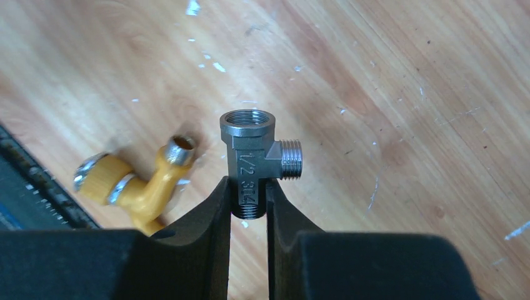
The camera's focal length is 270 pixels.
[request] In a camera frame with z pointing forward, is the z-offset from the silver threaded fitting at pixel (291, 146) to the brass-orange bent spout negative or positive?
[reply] positive
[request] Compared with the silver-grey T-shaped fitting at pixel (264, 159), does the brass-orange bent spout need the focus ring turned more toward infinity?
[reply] yes
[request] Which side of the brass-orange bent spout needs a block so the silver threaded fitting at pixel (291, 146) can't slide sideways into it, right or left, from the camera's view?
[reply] right
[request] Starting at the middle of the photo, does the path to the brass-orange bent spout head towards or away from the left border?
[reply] towards
